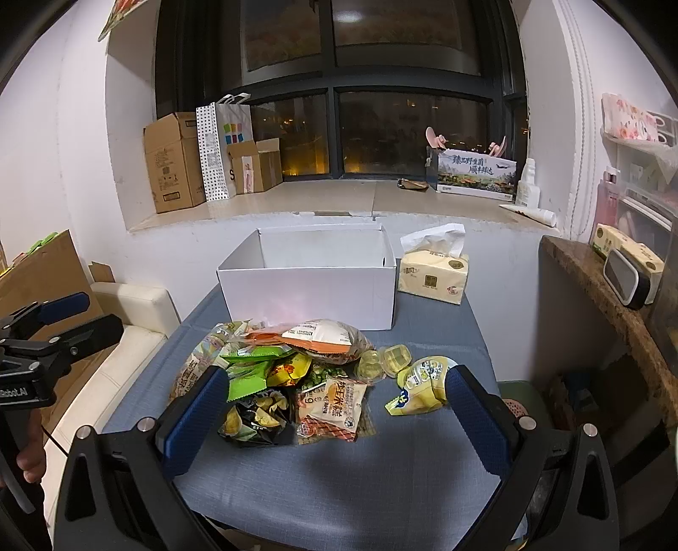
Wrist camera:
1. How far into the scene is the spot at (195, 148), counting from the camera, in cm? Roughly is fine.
79 cm
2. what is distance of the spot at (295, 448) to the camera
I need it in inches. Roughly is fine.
10 in
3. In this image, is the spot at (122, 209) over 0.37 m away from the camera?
Yep
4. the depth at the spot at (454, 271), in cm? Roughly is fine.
44 cm
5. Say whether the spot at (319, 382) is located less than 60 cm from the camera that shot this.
Yep
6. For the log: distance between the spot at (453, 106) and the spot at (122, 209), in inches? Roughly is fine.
55 in
